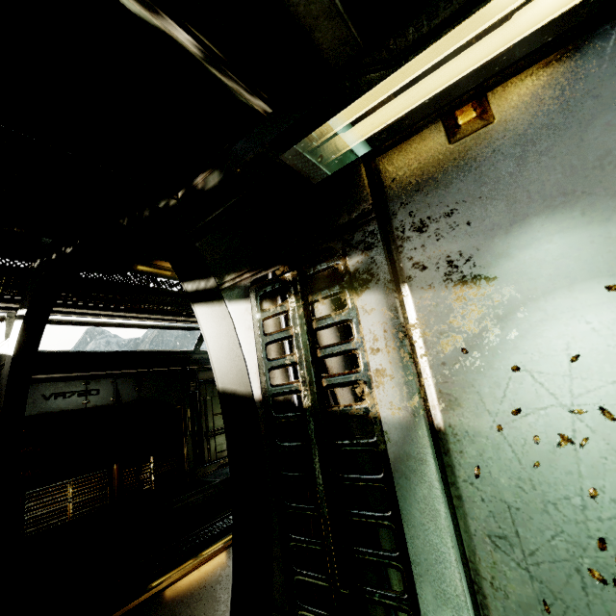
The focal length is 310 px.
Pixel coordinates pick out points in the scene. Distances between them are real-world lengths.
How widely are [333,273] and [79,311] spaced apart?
5.56m

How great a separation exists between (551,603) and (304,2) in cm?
167

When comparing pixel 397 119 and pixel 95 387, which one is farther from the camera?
pixel 95 387

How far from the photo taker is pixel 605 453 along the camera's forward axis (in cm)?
78

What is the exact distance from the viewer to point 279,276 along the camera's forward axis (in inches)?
59.5

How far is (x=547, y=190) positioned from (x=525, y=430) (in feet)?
2.32

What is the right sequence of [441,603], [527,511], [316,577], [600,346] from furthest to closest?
[316,577] > [441,603] > [527,511] > [600,346]

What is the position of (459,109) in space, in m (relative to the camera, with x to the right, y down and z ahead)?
(0.53, -0.69, 1.07)

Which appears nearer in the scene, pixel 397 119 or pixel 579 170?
pixel 579 170

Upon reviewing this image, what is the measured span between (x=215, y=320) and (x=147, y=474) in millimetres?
7112

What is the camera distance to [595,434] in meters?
0.80

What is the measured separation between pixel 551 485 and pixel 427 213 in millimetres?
901

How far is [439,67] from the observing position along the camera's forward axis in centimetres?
98

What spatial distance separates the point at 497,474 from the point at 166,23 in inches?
69.4

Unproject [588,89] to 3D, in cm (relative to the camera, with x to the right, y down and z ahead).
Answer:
(80, -62, 88)

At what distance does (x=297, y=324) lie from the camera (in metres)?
1.42

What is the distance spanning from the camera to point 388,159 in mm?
1229

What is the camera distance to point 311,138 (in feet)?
3.72

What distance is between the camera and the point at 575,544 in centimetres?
80

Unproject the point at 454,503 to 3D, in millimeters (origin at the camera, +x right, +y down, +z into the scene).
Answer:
(464, 619, 973)

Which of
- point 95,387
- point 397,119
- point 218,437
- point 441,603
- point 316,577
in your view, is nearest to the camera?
point 441,603

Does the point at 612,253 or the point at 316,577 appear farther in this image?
the point at 316,577

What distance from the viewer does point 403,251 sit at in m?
1.15
